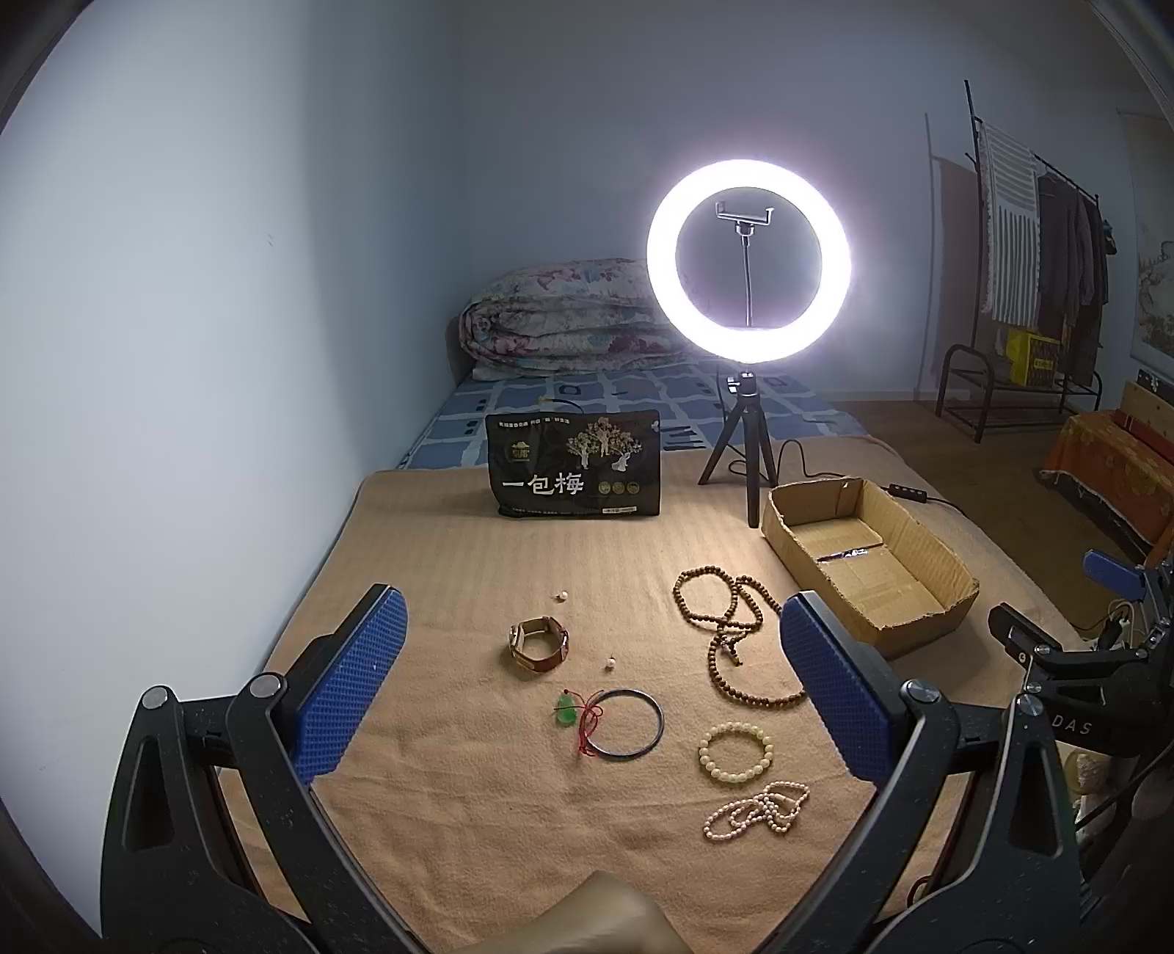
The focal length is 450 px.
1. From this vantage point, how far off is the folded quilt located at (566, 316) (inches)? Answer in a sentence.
The folded quilt located at (566, 316) sits 49.3 inches from the camera.
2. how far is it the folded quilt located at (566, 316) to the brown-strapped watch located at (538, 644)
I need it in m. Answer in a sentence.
The distance from the folded quilt located at (566, 316) to the brown-strapped watch located at (538, 644) is 1.025 metres.
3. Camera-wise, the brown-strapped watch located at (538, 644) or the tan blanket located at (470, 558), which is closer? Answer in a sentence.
Of the brown-strapped watch located at (538, 644) and the tan blanket located at (470, 558), the camera is closer to the brown-strapped watch.
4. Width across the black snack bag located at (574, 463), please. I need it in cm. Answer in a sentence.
The width across the black snack bag located at (574, 463) works out to 14.2 centimetres.
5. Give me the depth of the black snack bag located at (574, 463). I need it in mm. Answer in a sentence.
The depth of the black snack bag located at (574, 463) is 608 millimetres.
